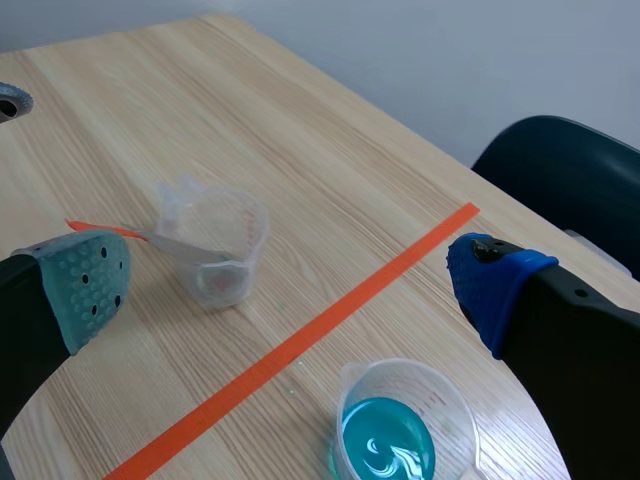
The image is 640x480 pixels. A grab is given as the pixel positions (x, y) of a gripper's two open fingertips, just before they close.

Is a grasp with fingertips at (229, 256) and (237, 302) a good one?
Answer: Yes

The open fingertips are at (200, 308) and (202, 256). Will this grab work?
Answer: Yes

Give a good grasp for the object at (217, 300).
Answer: [[176, 268], [268, 280]]

